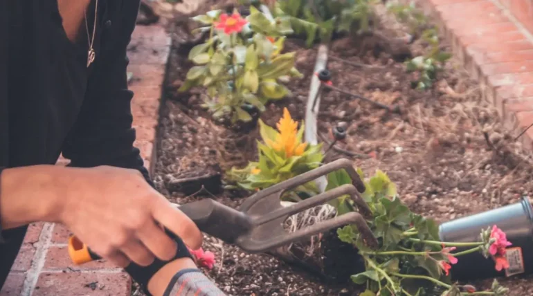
Input: Before I go further, how long is the metal fork tine @ column 310, row 232? Reply in plain English.
Output: Around 12.4 centimetres long.
Input: What's the distance between the metal fork tine @ column 310, row 232 and the garden hand fork @ column 268, row 215? Reply in plain English.
Output: The distance is about 4.7 centimetres.
Input: Which one is more in the foreground, the red brick @ column 66, row 263 or the garden hand fork? Reply in plain English.
Output: The closer one is the garden hand fork.
Input: What would a ruler say the garden hand fork is, lengthwise? Reply in plain English.
Output: I'd say 28.0 centimetres.
